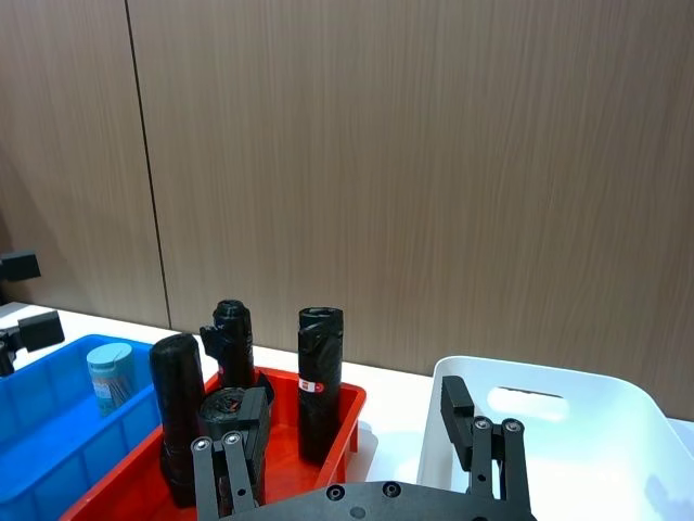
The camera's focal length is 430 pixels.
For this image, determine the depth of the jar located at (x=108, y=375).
49.4 cm
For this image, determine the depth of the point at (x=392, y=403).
56.2 cm
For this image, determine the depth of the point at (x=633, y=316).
51.2 cm
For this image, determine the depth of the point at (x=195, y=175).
64.4 cm
